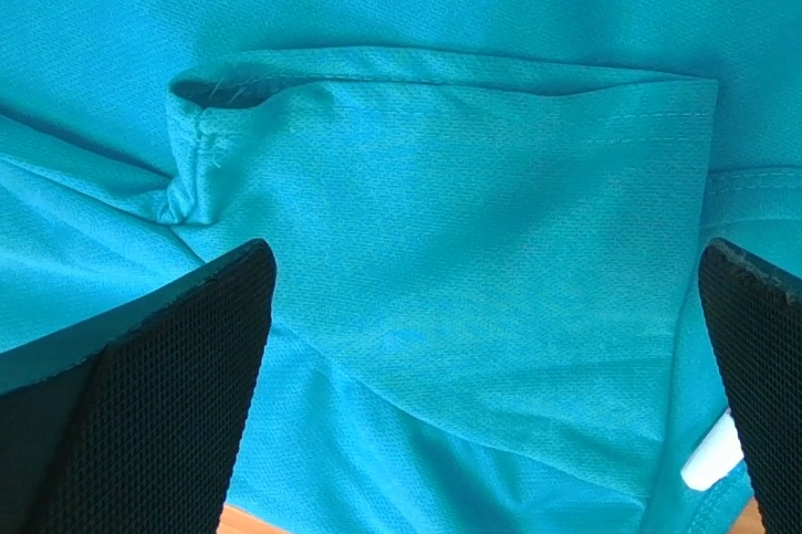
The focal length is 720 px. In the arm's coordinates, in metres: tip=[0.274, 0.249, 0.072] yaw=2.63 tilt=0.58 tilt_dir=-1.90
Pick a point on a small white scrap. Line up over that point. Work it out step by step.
Small white scrap: pixel (710, 453)
Where the gripper would land: (516, 166)
Gap right in the picture ≈ 0.060 m
Gap up in the picture ≈ -0.091 m
Picture right, in the arm's axes = (cos(yaw), sin(yaw)) = (cos(2.63), sin(2.63)) = (-0.872, 0.490)
Picture up, in the arm's axes = (-sin(yaw), cos(yaw)) = (-0.490, -0.872)
Move = gap right × picture right + gap up × picture up = 0.060 × (-0.872, 0.490) + (-0.091) × (-0.490, -0.872) = (-0.008, 0.109) m
Target = tip + move = (0.274, 0.249) + (-0.008, 0.109) = (0.266, 0.358) m
Distance to move = √((-0.008)² + 0.109²) = 0.109 m
Lined up before the move (within 0.02 m)? 0.109 ≥ 0.02, so no
